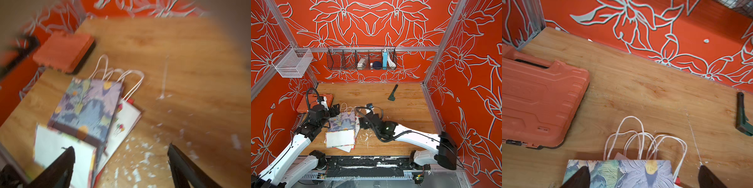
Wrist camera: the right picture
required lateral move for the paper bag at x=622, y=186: left
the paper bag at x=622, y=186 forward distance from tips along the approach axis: 8.5 cm
